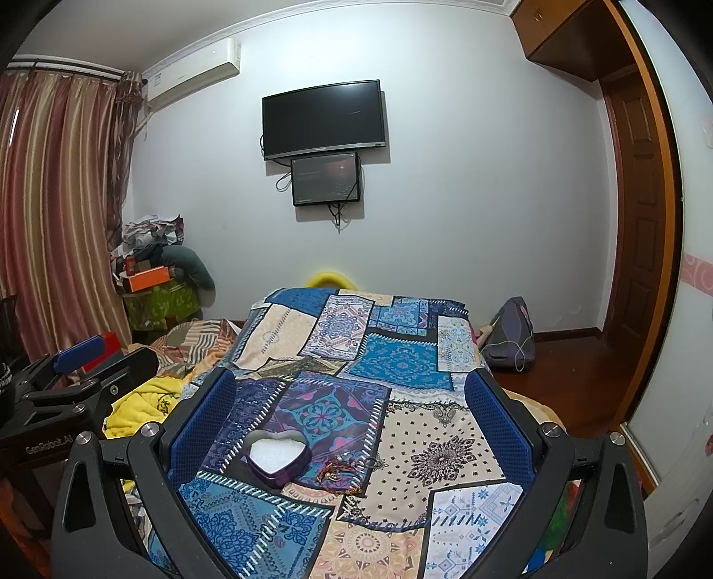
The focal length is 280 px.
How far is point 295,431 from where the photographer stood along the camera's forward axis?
1.283 feet

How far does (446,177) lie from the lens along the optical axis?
56.43 inches

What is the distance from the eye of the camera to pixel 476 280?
1.592 metres

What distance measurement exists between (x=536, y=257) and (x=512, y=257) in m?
0.195

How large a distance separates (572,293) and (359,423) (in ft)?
6.355

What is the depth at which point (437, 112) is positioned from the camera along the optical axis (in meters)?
1.313

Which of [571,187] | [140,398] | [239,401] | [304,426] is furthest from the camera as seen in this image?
[571,187]

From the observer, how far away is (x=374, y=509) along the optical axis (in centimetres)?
28.6

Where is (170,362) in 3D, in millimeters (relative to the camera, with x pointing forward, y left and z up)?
(950, 734, -282)

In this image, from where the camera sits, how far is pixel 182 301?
1654 mm

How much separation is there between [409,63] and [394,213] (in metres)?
1.019

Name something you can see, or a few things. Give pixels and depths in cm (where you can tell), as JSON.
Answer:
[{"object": "grey bag", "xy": [508, 334], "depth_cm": 139.8}, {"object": "wooden door", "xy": [642, 223]}]

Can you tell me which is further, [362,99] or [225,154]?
[225,154]

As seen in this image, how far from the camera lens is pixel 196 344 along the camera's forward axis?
1.145 m

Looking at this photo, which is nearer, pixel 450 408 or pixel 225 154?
pixel 450 408

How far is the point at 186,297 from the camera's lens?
1.699m

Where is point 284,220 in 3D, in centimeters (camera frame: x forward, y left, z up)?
(165.7, 39.5, 46.3)

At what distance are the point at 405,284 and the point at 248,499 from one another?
1516 mm
